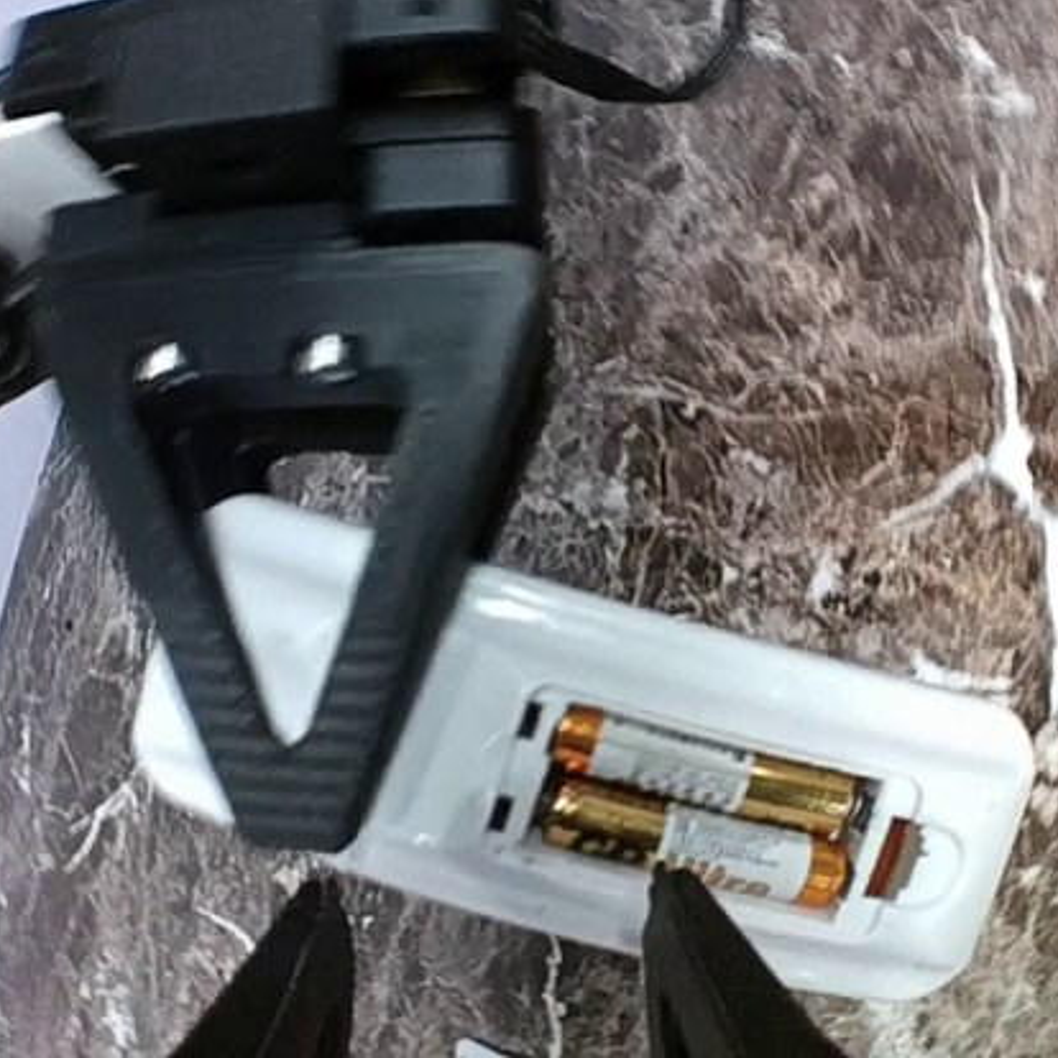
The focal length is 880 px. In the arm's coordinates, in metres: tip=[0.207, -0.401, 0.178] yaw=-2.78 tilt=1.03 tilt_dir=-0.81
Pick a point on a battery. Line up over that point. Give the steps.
Battery: at (599, 744)
Where the gripper would land: (572, 905)
Offset right in the picture ~ 0.007 m
Offset up in the picture ~ 0.021 m
Picture right, in the arm's axes = (cos(yaw), sin(yaw)) = (cos(-2.78), sin(-2.78)) = (-0.935, -0.354)
Picture up, in the arm's axes = (-sin(yaw), cos(yaw)) = (0.354, -0.935)
Move = offset right * picture right + offset up * picture up = 0.007 * (-0.935, -0.354) + 0.021 * (0.354, -0.935) = (0.001, -0.022) m
Goal = tip + move = (0.207, -0.401) + (0.001, -0.022) = (0.208, -0.423) m
Length of the move = sqrt(0.001**2 + (-0.022)**2) = 0.022 m
Lined up already (within 0.02 m)? 0.022 >= 0.02, so no
